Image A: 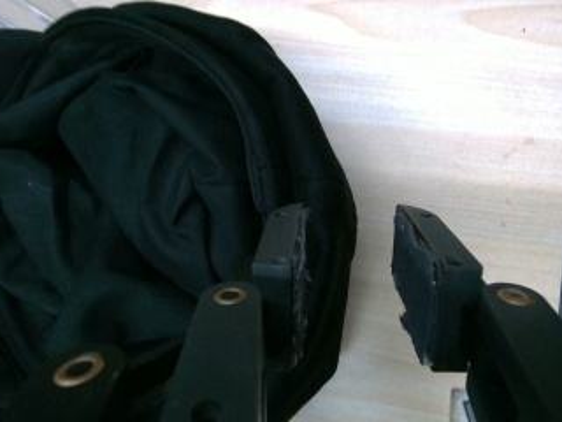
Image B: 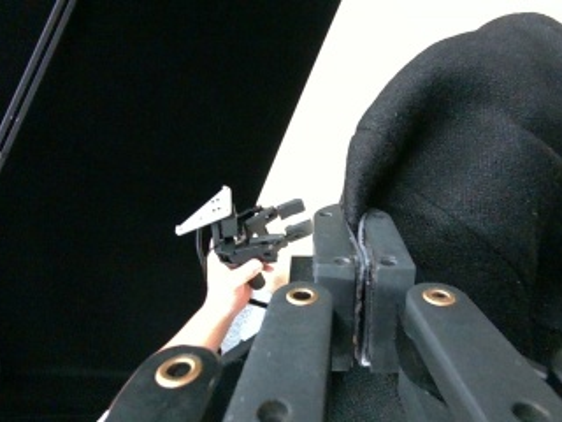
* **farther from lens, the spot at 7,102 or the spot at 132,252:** The spot at 132,252
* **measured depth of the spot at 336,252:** 88 millimeters
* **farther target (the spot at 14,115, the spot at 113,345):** The spot at 113,345
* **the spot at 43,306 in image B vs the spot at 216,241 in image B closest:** The spot at 216,241 in image B
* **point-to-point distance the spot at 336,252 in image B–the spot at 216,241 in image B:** 448 millimeters
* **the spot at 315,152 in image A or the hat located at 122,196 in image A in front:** The spot at 315,152 in image A
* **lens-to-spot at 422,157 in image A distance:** 192 millimeters
